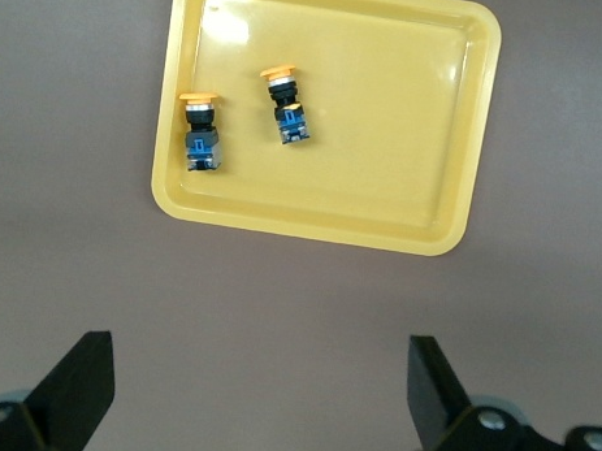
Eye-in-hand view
Reaching the yellow tray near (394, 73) means the fingers travel 5 in right, 4 in up and 15 in forward.
